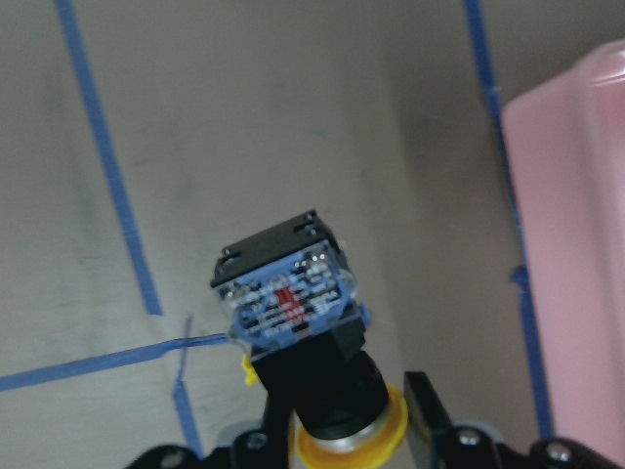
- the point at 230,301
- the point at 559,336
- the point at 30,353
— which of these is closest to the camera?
the point at 230,301

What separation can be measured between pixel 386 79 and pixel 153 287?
195 mm

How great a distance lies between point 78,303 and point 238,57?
0.186m

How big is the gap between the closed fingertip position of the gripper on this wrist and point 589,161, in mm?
145

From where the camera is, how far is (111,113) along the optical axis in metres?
0.275

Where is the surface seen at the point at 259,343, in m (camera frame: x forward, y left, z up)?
(0.126, 0.015, -0.030)

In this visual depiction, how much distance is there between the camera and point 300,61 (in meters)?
0.273

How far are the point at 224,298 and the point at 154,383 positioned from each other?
0.209 metres

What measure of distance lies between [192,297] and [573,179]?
22.6 centimetres

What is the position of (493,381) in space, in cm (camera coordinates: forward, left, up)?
(30.5, -12.1, -9.8)

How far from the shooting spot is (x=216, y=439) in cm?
30.7

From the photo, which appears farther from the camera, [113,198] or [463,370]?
[463,370]

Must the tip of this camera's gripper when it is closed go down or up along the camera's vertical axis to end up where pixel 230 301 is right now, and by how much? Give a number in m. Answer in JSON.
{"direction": "up", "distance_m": 0.040}

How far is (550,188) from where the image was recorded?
0.786 ft

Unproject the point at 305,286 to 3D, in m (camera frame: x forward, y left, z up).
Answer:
(0.123, 0.002, -0.014)

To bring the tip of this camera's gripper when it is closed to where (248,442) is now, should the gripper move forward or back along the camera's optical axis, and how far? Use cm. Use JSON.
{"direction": "back", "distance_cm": 4.9}

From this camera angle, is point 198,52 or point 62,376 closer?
point 198,52

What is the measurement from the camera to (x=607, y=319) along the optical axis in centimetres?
21.1

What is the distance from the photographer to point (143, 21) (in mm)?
268

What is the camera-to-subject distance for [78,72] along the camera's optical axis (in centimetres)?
27.1

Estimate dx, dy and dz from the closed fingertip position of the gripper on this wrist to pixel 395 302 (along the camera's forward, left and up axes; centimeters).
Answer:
(13.5, -4.1, 1.5)

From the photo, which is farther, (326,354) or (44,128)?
(44,128)

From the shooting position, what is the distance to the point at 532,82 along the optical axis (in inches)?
10.90

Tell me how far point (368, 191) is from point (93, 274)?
0.183 m

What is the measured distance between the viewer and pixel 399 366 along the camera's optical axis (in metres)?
0.302

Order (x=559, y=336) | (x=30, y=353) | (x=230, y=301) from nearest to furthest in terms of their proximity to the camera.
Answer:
(x=230, y=301) < (x=559, y=336) < (x=30, y=353)

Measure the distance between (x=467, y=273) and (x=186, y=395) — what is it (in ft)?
0.663
